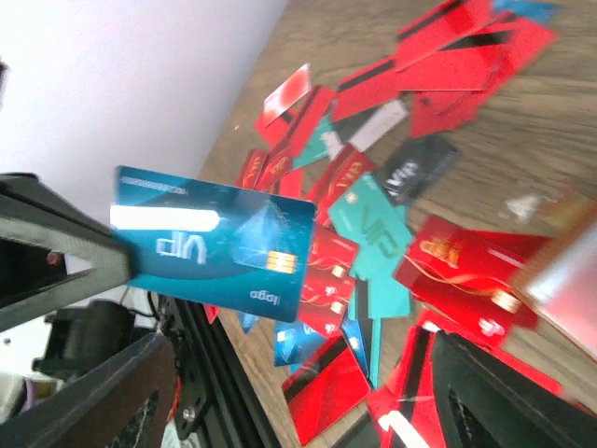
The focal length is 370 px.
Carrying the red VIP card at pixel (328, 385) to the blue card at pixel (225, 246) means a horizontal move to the left in the frame.
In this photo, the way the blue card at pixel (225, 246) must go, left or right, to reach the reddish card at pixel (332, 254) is right.
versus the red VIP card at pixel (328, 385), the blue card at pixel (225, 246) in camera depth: closer
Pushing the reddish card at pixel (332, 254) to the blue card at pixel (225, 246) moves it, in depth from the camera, closer
